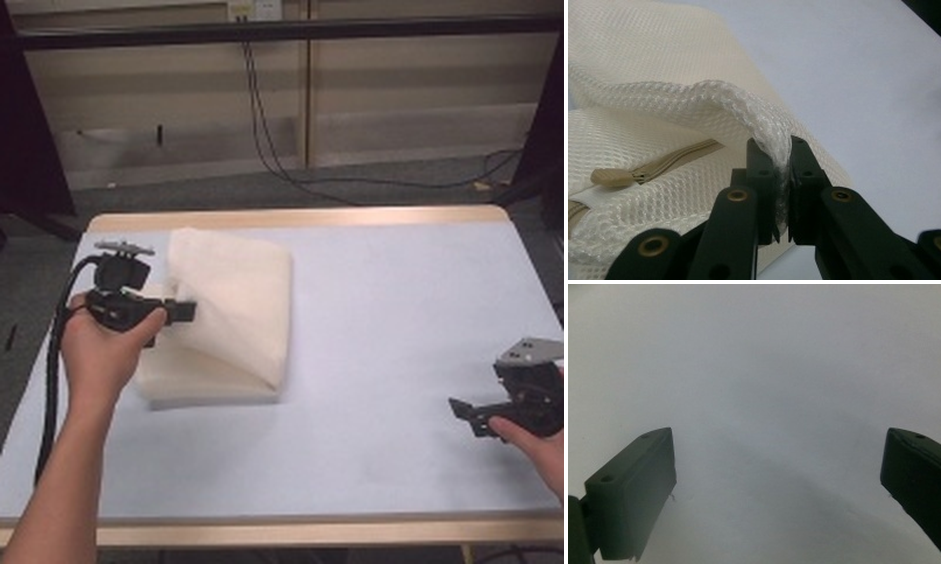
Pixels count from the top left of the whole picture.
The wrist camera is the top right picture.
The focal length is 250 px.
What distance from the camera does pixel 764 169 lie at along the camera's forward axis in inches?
3.29

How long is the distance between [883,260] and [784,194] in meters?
0.046

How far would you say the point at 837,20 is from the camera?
40.7cm

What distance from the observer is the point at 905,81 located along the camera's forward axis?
37.7cm

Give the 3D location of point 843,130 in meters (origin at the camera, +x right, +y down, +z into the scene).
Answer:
(0.106, -0.012, 0.302)

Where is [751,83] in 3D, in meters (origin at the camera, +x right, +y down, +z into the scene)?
(-0.004, -0.069, 0.307)

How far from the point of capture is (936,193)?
0.294 m

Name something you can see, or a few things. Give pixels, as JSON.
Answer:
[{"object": "mesh bag", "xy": [649, 117]}]

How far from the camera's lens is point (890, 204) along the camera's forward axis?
0.272m

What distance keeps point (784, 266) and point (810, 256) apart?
27 millimetres

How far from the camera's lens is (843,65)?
14.06 inches

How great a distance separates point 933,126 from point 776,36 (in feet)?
0.814

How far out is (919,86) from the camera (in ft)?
1.240

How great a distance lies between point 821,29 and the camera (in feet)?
1.269

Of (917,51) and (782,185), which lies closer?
(782,185)

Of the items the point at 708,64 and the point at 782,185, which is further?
the point at 708,64

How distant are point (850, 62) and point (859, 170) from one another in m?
0.169
